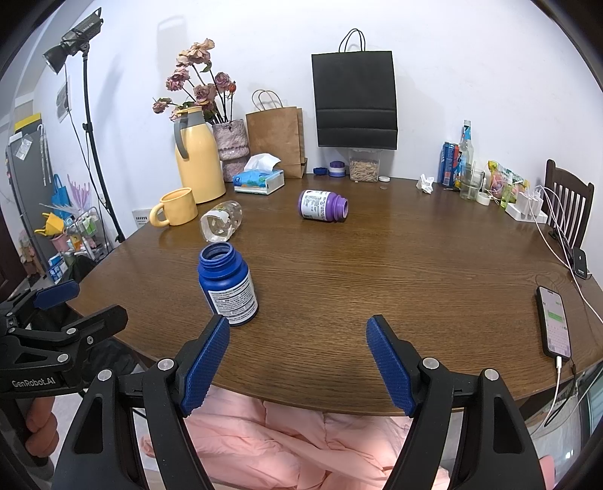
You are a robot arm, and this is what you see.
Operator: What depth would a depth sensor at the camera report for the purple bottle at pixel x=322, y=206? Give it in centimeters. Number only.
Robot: 46.2
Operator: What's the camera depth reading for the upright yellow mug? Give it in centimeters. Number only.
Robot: 53.1
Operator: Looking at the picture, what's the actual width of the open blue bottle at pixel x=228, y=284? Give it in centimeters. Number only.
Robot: 5.9
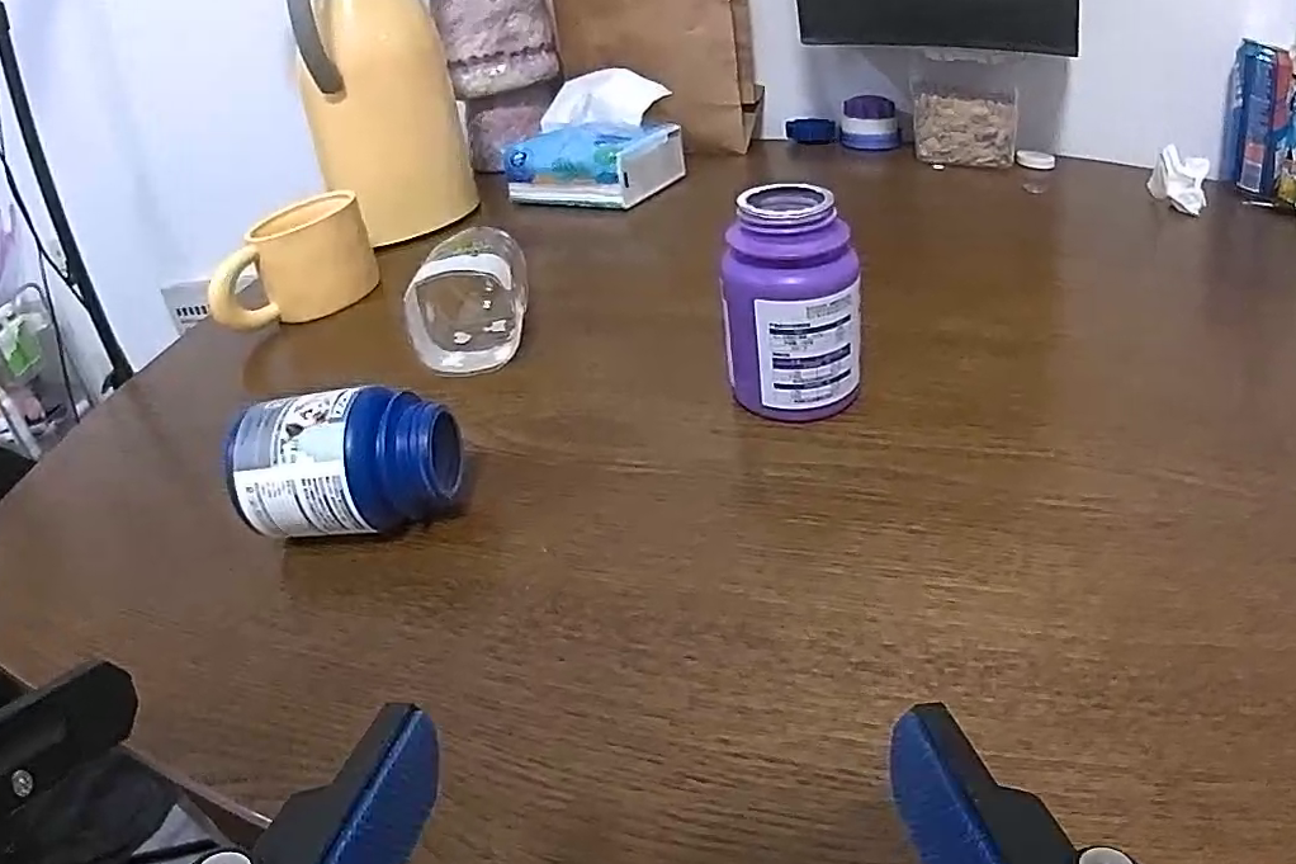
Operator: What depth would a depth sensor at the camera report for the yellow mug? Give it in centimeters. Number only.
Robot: 51.4
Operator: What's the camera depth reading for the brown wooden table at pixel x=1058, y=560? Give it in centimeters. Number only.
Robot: 26.8
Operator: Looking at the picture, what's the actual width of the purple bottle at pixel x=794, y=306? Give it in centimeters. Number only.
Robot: 6.0
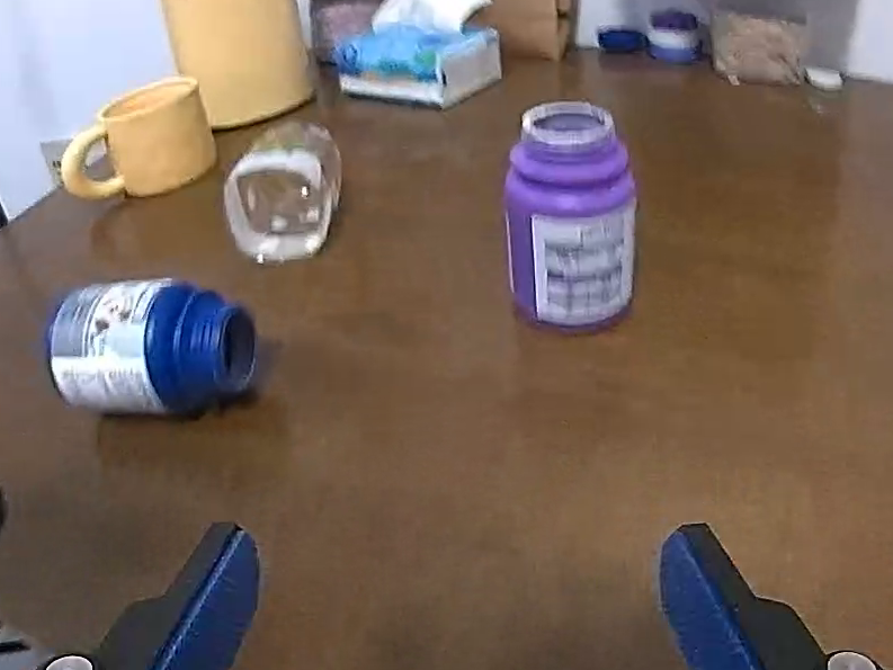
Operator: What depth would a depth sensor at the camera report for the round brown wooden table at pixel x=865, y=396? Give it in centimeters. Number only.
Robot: 28.1
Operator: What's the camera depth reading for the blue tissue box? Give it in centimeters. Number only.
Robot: 59.0
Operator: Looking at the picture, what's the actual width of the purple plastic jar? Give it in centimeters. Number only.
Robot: 6.0
